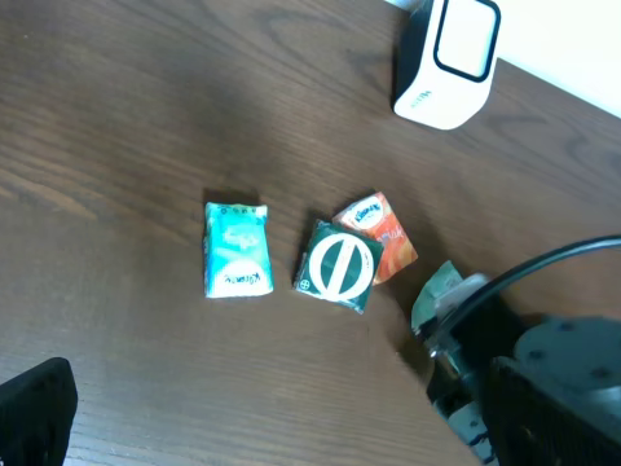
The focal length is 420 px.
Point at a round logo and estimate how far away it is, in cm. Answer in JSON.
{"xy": [353, 246], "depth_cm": 36.0}
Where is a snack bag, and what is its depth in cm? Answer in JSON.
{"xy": [368, 215], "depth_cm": 39.0}
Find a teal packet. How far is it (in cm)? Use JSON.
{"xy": [238, 264], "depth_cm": 33.0}
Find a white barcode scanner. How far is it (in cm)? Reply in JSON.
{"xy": [445, 62], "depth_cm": 41.5}
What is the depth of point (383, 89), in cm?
46.7
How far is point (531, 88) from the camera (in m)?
0.56
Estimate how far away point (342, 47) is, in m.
0.46
